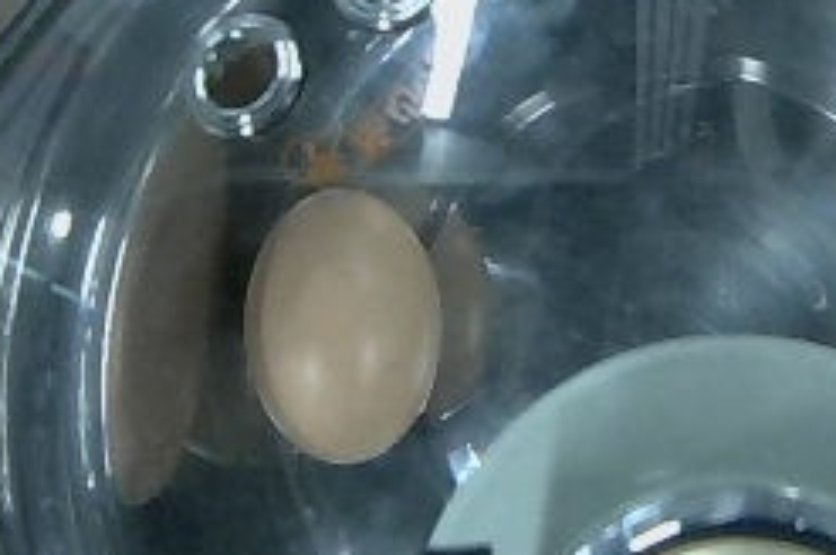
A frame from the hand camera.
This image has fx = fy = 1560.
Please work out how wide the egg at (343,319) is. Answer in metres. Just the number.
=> 0.04
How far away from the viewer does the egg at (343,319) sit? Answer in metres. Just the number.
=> 0.29
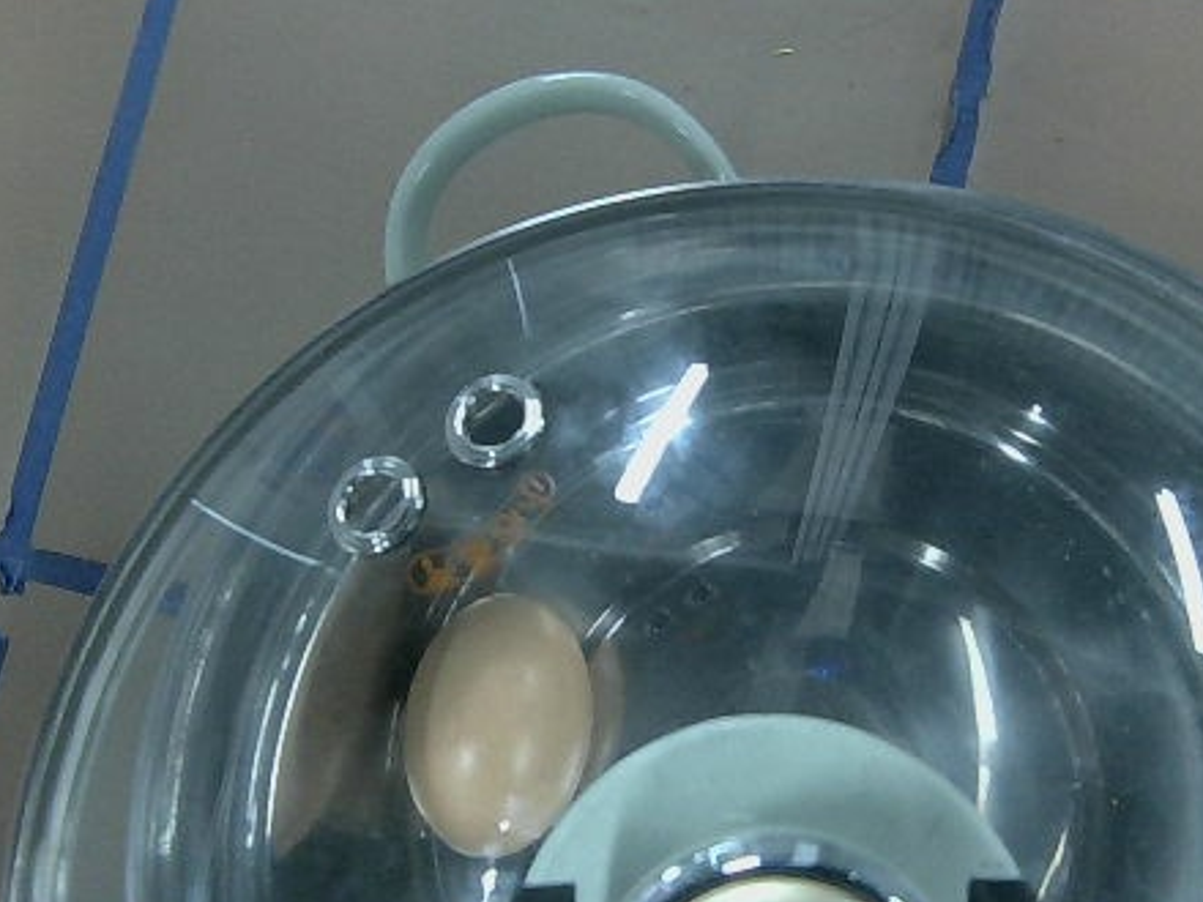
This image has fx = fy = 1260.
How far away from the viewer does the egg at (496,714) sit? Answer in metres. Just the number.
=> 0.27
